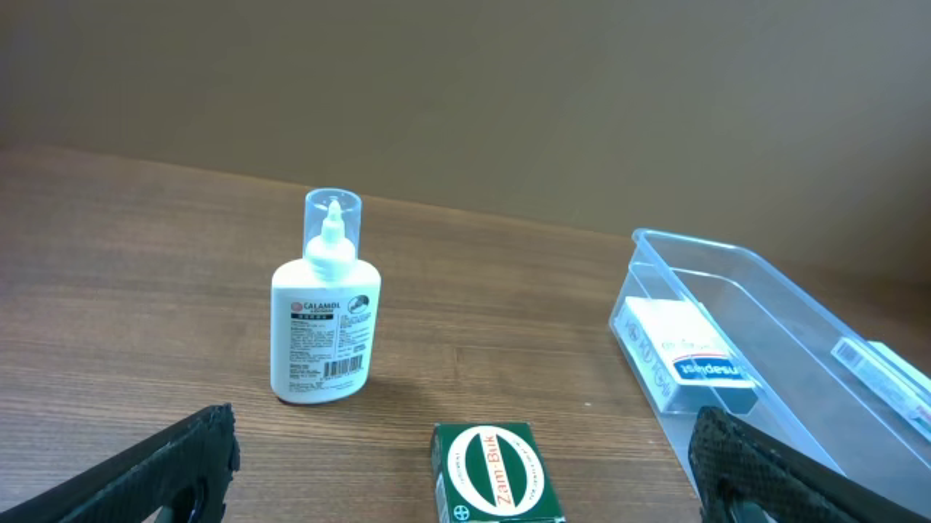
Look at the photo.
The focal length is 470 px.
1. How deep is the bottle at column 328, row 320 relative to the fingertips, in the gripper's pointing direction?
roughly 16.0cm
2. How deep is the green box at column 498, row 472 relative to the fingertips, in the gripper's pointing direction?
roughly 11.4cm
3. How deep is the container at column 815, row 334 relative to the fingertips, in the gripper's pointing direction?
roughly 24.2cm
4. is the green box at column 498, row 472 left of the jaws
no
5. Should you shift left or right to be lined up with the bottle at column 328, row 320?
left
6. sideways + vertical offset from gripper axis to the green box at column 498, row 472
1.8cm to the right, 14.9cm down
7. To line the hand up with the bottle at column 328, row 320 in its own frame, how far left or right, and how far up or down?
8.0cm to the left, 7.8cm down
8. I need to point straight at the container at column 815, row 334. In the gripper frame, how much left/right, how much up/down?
28.1cm to the right, 14.5cm down
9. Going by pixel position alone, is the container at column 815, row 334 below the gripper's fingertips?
no
